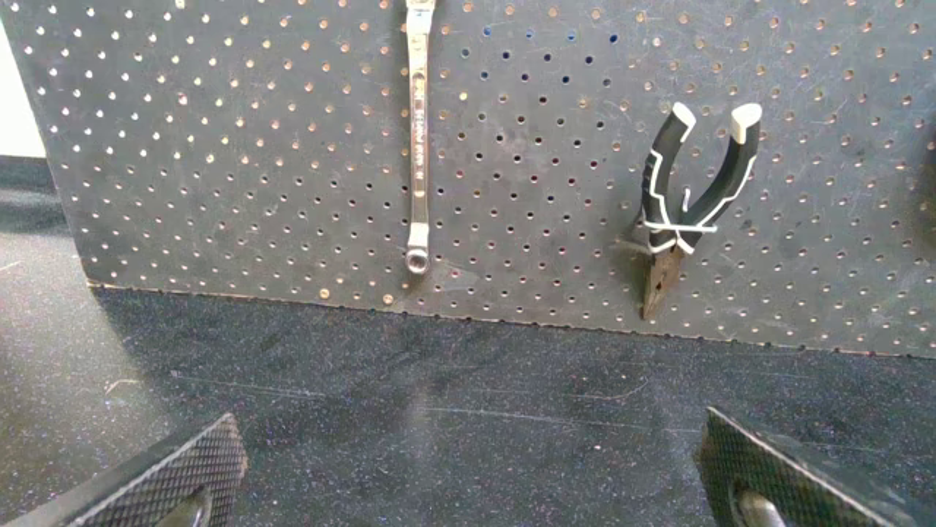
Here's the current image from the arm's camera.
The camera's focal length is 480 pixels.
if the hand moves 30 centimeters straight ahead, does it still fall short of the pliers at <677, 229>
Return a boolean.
false
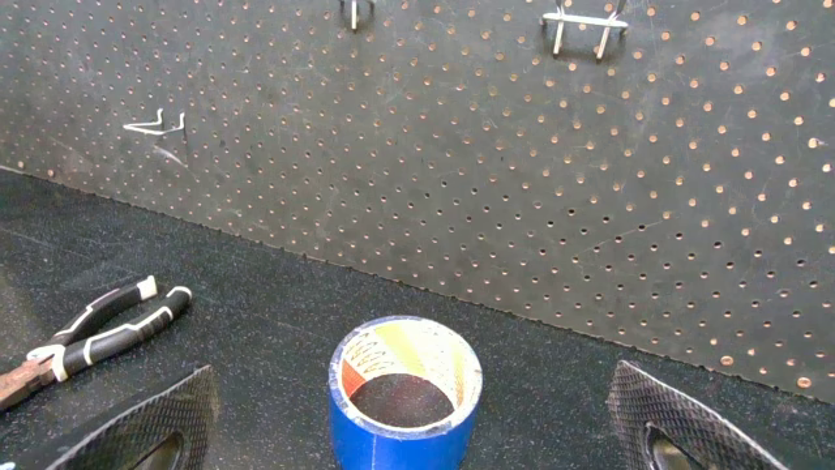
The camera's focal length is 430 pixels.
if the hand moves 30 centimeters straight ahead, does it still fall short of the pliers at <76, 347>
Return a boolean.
false
